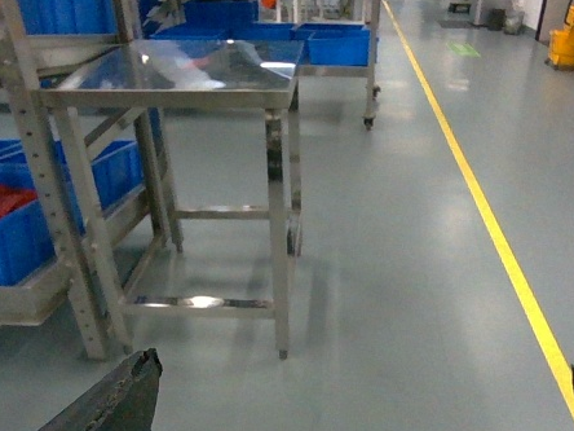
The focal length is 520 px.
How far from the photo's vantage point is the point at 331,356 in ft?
5.005

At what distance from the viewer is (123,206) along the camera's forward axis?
5.910 ft

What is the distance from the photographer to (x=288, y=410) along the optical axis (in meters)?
1.345

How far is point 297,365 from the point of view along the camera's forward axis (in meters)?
1.496

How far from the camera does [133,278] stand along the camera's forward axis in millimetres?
1775

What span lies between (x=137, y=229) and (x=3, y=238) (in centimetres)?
99.3

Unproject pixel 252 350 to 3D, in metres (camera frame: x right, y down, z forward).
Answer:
(-0.104, 0.410, 1.561)

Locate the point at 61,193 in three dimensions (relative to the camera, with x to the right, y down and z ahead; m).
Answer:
(-0.532, -0.050, 1.265)

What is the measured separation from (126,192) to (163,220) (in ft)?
0.558

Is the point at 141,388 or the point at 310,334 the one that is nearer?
the point at 141,388

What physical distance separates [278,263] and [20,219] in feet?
2.073

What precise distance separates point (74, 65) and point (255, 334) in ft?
2.980

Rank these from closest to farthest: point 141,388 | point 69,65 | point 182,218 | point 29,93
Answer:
1. point 141,388
2. point 29,93
3. point 69,65
4. point 182,218

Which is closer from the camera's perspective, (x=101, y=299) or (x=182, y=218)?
(x=101, y=299)

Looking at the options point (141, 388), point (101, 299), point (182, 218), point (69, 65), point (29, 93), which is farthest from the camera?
point (182, 218)

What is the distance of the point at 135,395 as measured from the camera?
87 millimetres

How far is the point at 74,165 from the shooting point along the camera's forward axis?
1.259 m

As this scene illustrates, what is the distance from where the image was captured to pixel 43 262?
4.576 ft

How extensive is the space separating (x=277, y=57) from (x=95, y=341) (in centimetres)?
94.1

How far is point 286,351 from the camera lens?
1513 millimetres

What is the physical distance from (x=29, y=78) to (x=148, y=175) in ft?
2.570

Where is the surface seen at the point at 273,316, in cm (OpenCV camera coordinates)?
(-3.8, 28.3, 144.1)
